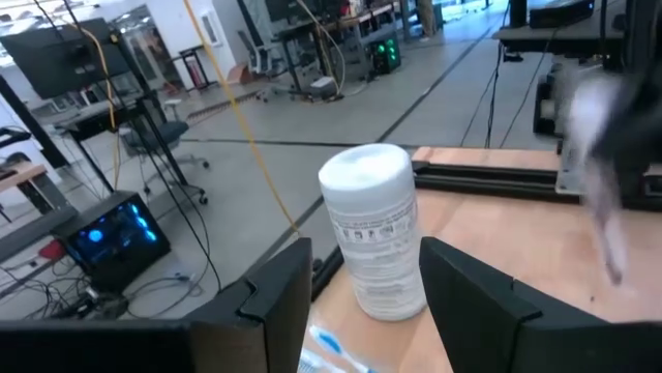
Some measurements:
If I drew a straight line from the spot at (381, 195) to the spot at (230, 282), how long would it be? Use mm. approx. 1778 millimeters
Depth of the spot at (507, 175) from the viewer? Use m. approx. 0.617 meters
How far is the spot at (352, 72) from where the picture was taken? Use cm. approx. 482.6 centimeters
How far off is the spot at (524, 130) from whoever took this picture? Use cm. approx. 249.2 centimeters
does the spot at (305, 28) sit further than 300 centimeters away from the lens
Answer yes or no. yes
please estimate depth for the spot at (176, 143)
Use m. approx. 3.341 meters
